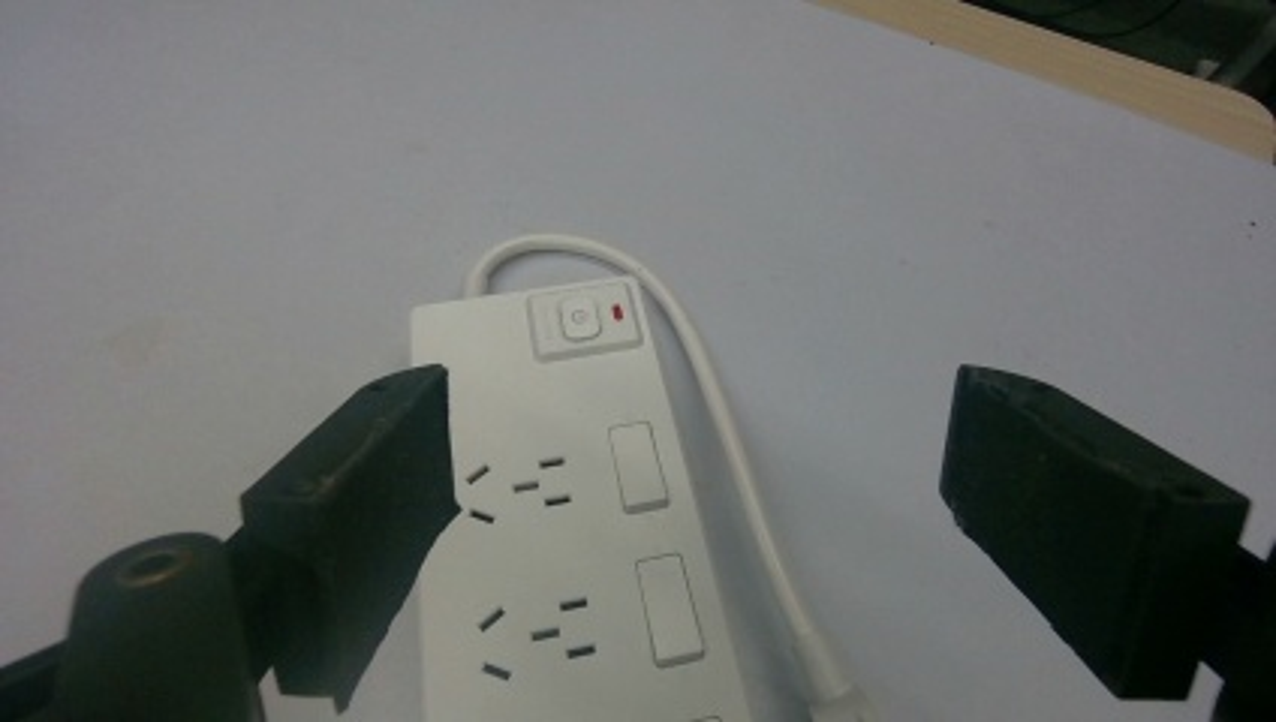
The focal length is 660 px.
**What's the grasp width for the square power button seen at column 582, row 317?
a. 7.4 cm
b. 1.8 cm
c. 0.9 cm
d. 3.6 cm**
d

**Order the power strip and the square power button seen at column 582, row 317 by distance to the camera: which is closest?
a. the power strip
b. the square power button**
a

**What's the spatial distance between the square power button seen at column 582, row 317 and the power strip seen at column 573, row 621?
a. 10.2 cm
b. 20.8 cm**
a

